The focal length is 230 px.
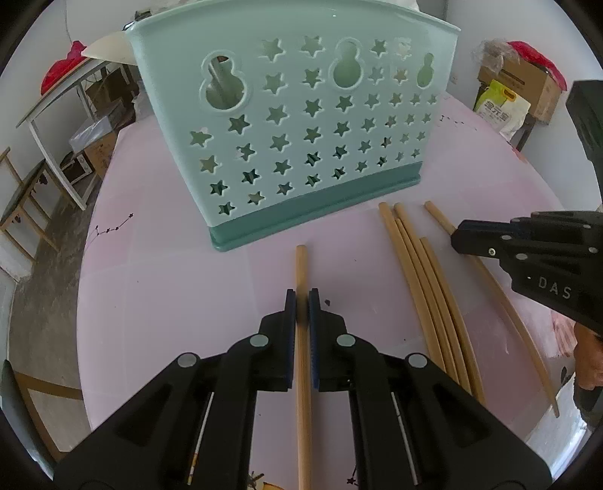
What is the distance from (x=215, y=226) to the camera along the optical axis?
0.132 meters

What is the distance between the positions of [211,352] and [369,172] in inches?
6.00

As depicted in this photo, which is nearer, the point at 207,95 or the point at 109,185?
the point at 207,95

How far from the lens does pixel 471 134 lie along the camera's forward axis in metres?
0.261

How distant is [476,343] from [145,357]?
0.690 ft

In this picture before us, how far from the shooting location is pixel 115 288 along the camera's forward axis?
13.4 centimetres

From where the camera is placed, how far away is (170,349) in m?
0.111

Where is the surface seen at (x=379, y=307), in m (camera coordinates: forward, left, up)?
(0.126, -0.044, -0.039)

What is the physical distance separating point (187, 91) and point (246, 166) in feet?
0.164

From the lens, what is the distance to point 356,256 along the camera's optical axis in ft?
0.480

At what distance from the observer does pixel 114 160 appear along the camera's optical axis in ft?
0.830

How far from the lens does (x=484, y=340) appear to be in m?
0.106

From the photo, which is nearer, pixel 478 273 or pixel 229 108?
pixel 229 108

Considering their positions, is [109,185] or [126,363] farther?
[109,185]

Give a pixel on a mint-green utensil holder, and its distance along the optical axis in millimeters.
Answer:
[301,132], 108 millimeters

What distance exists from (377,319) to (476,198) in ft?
0.540

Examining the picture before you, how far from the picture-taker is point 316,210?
158mm

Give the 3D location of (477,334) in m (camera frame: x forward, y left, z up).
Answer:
(0.109, -0.113, -0.062)

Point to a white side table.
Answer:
(45, 146)
